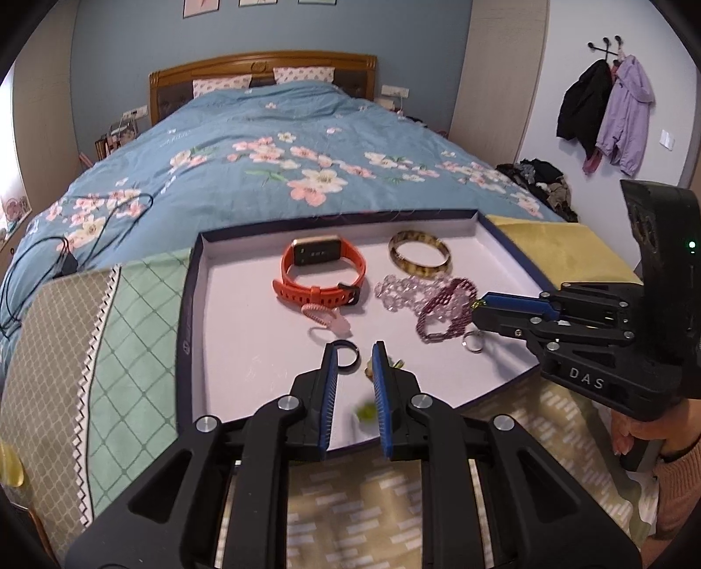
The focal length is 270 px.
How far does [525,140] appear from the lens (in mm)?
1453

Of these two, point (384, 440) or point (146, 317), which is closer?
point (384, 440)

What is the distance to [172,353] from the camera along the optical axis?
0.152 m

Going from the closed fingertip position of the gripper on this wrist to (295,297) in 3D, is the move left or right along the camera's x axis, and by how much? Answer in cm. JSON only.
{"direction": "left", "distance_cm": 4.1}

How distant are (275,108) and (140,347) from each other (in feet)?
5.039

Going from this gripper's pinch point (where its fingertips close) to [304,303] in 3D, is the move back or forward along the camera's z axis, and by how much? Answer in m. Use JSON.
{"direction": "forward", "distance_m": 0.058}

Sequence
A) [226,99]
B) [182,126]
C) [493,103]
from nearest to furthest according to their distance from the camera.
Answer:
[182,126]
[226,99]
[493,103]

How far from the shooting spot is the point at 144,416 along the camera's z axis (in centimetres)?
11.5

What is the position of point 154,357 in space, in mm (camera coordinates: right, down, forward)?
(-139, 53, 146)

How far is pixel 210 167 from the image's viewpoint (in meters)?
0.468

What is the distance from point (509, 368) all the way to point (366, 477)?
0.423ft

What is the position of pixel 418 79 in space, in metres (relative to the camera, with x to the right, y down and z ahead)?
(0.570, -1.783, 1.829)

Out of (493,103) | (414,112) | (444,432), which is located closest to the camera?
(444,432)

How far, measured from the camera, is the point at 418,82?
1.857 m

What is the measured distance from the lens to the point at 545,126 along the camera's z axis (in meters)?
1.247

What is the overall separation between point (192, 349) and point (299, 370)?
0.230 ft

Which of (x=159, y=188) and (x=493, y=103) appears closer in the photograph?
(x=159, y=188)

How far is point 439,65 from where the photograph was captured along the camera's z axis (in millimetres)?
1743

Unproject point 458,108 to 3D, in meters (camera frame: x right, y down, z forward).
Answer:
(0.993, -1.646, 2.034)

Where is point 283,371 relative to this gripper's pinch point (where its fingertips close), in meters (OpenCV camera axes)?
(-0.043, 0.021, 0.026)

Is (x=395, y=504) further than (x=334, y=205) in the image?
No

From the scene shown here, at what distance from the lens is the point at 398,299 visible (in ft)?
0.679

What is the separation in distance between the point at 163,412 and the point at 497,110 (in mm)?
2424

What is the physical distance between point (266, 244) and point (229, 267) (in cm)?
3.9

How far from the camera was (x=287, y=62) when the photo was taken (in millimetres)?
1445

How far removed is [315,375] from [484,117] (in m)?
2.462

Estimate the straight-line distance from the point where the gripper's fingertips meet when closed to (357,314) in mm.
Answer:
66
